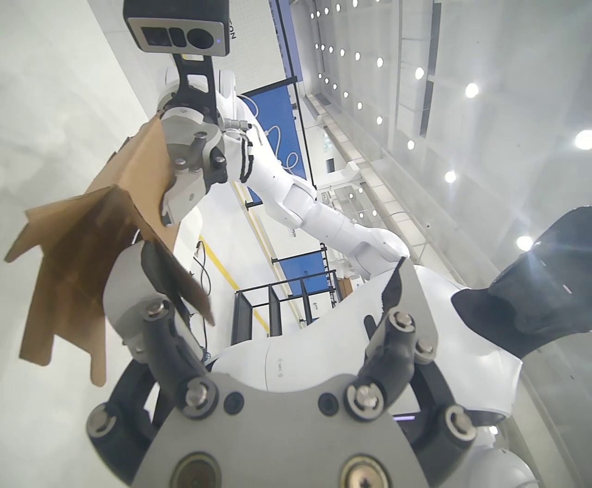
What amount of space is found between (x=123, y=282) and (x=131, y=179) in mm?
49

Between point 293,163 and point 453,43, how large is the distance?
3193mm

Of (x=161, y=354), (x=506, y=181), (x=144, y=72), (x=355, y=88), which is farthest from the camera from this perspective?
(x=355, y=88)

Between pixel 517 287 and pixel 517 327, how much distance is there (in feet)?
0.221

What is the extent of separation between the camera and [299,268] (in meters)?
4.112

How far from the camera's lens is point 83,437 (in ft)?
0.789

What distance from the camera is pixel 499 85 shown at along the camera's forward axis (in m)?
2.759

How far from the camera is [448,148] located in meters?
3.835

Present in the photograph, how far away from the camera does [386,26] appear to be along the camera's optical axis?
13.127 ft

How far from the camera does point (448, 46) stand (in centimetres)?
316.7

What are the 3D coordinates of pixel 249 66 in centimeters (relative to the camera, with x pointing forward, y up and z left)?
(225.3, 190.9, 35.5)

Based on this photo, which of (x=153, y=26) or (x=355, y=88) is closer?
(x=153, y=26)

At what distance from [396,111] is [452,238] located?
9.585ft

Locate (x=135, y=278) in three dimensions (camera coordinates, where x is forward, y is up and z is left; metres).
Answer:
(0.086, -0.012, 0.058)

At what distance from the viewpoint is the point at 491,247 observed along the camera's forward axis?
367.5cm

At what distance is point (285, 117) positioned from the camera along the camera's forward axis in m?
2.611

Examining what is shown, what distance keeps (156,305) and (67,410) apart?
12.27 inches

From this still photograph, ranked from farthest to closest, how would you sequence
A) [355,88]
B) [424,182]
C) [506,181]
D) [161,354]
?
[355,88], [424,182], [506,181], [161,354]

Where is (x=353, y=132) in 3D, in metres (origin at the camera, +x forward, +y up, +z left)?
(6.109, 3.222, -1.984)

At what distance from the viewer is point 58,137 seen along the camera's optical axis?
0.294 metres

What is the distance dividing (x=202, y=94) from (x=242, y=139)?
0.216 feet

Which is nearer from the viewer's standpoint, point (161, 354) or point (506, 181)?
point (161, 354)

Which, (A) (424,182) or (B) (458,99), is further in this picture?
(A) (424,182)
